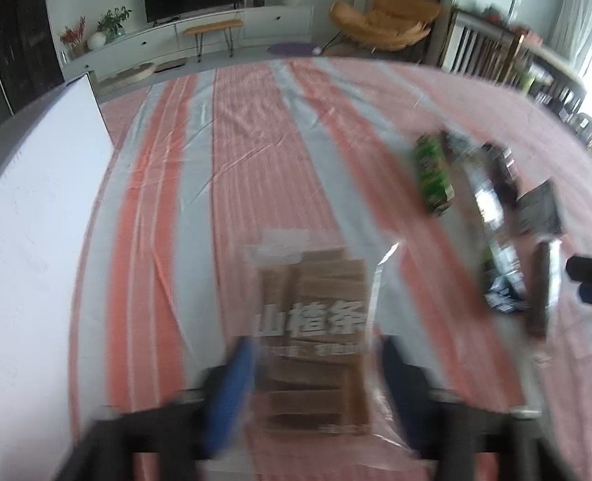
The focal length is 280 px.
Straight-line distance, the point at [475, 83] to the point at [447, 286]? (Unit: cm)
59.3 centimeters
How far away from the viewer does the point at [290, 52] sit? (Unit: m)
2.011 meters
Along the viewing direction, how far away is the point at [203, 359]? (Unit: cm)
14.2 centimeters
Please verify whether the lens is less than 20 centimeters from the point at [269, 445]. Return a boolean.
true
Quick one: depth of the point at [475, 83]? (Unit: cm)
48.3 centimeters
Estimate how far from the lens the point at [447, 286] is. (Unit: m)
0.172 meters
